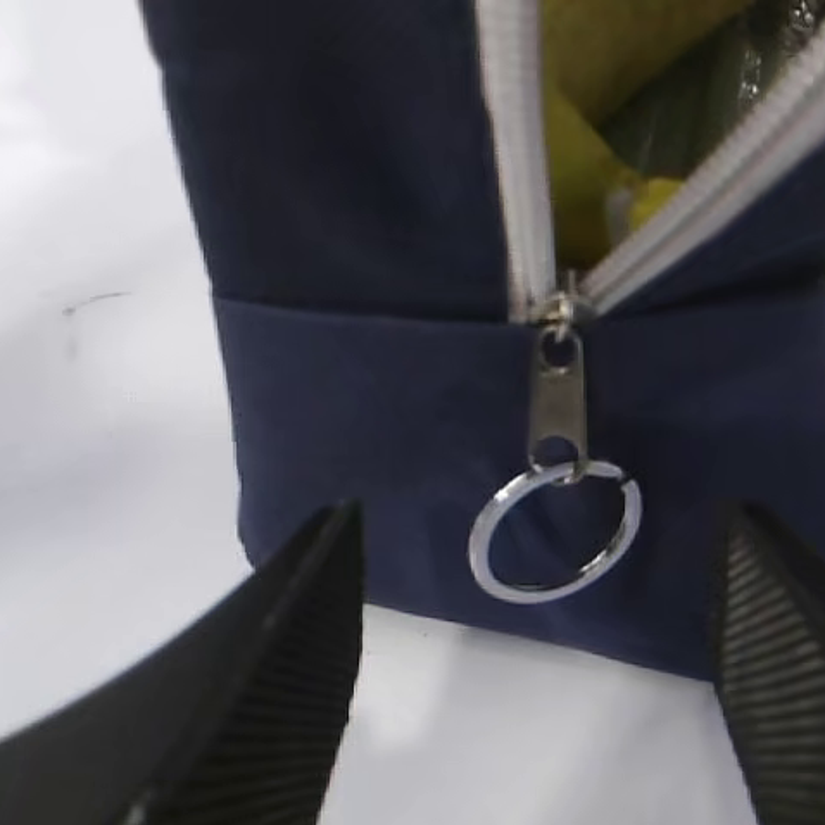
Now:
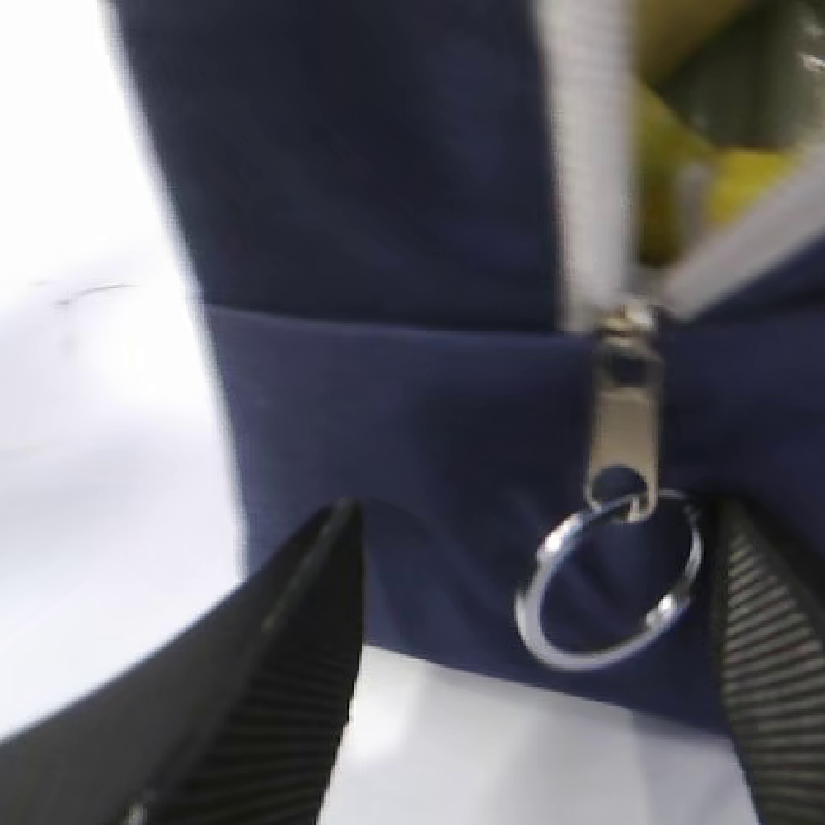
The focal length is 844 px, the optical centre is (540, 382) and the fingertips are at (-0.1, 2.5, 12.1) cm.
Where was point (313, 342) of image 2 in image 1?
[306, 325]
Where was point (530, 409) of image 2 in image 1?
[484, 383]
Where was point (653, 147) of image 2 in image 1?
[592, 173]
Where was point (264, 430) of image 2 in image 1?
[265, 405]
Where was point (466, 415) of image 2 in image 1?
[432, 387]
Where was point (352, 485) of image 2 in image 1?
[339, 455]
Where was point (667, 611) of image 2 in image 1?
[600, 562]
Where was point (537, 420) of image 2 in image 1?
[490, 391]
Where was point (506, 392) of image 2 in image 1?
[464, 369]
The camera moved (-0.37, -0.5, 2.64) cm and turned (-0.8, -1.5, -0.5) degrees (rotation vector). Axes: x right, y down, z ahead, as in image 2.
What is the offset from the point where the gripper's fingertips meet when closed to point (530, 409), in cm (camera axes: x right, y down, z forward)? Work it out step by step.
Match in image 1: (484, 383)
Lens distortion: small
Corrected for the turn = (484, 383) rotated by (0.8, 1.5, 0.5) degrees = (506, 371)
Shift in y = 371 - 409 = -38 px
Pixels from centre = 371 - 382 = -11 px
Depth = (focal length · move down - pixels from centre · move ahead) / shift = (844 · (-0.5) - (-11) · 2.64) / (-38) = (-422 - (-29.04)) / (-38) = -392.96 / (-38) = 10.3 cm
Right of the camera = (x - centre x) · depth / focal length = (530 - 540) · 10.3 / 844 = -0.1 cm
Down from the camera = (y - centre y) · depth / focal length = (409 - 382) · 10.3 / 844 = 0.3 cm
From the fingertips = (right, down, depth) - fingertips = (-0.1, 0.3, 10.3) - (-0.1, 2.5, 12.1) = (0.0, -2.2, -1.8) cm
Between the fingers? no
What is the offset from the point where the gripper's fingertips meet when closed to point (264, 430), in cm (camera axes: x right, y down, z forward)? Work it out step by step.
Match in image 1: (265, 405)
Lens distortion: small
Corrected for the turn = (265, 405) rotated by (0.8, 1.5, 0.5) degrees = (289, 391)
Shift in y = 391 - 430 = -39 px
Pixels from centre = 391 - 382 = 9 px
Depth = (focal length · move down - pixels from centre · move ahead) / shift = (844 · (-0.5) - 9 · 2.64) / (-39) = (-422 - 23.76) / (-39) = -445.76 / (-39) = 11.4 cm
Right of the camera = (x - centre x) · depth / focal length = (264 - 540) · 11.4 / 844 = -3.7 cm
Down from the camera = (y - centre y) · depth / focal length = (430 - 382) · 11.4 / 844 = 0.6 cm
From the fingertips = (right, down, depth) - fingertips = (-3.7, 0.6, 11.4) - (-0.1, 2.5, 12.1) = (-3.6, -1.9, -0.7) cm
Between the fingers? no
